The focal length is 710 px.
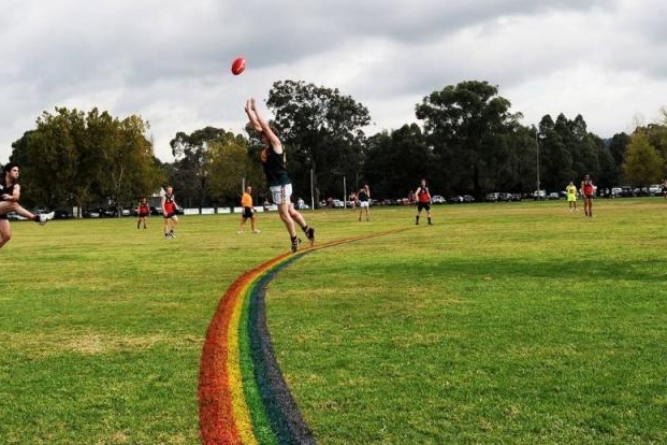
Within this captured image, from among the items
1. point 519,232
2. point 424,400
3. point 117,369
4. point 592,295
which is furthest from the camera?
point 519,232

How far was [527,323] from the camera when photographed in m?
7.19

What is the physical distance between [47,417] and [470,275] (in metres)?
7.94

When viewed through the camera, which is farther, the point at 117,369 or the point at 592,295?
the point at 592,295

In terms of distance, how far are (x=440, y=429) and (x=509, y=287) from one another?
19.6ft

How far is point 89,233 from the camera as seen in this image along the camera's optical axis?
35.8 metres

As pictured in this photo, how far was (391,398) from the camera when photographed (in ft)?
15.5

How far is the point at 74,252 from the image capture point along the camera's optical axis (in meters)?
20.2

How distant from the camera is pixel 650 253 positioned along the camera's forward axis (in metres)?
14.4

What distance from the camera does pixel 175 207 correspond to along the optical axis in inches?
1214

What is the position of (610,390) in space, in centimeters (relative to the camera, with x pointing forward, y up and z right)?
(480, -111, 182)

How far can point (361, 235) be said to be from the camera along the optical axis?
24705 millimetres

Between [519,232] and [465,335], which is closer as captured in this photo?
[465,335]

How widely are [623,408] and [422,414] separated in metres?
1.22

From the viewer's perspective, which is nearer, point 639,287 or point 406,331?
point 406,331

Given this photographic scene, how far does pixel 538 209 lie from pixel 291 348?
5132cm

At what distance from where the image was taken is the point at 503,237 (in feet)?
68.8

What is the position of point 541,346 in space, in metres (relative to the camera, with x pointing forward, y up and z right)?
(6.11, -1.05, 1.76)

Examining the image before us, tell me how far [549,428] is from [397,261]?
9.94 m

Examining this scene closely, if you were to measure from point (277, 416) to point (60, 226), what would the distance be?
187 ft

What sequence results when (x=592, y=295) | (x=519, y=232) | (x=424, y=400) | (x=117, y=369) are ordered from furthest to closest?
(x=519, y=232)
(x=592, y=295)
(x=117, y=369)
(x=424, y=400)

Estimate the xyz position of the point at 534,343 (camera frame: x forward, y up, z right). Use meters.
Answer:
(6.25, -1.04, 1.73)

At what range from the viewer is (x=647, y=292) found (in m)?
9.06
